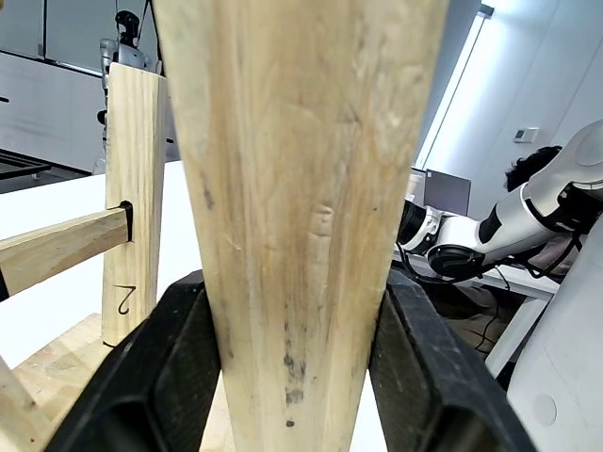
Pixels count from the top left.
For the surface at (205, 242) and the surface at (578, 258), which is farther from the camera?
The surface at (578, 258).
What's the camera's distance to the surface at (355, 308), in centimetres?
6.9 cm.
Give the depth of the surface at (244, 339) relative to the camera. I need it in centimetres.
7.3 cm.
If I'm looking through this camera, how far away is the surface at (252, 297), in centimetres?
6.7 cm.
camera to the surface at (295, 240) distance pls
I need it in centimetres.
6.0 cm.
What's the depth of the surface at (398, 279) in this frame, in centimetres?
7.8 cm.
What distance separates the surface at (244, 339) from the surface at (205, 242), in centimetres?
2.8 cm.
